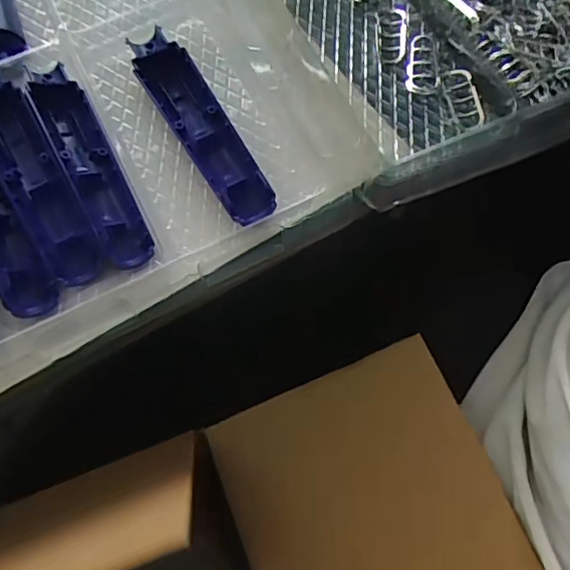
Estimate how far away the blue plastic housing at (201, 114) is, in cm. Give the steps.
Edges: (147, 42), (264, 218)
Physical span ~ 14.3 cm
Apparent span = sqrt((264 - 147)**2 + (218 - 42)**2) = 211 px
Focal length ~ 560 px
Depth = focal length * physical span / apparent span = 560 * 14.3 / 211 = 38.0 cm
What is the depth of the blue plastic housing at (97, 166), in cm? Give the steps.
Edges: (46, 72), (140, 265)
Physical span ~ 14.0 cm
Apparent span = sqrt((140 - 46)**2 + (265 - 72)**2) = 215 px
Depth = focal length * physical span / apparent span = 560 * 14.0 / 215 = 36.5 cm
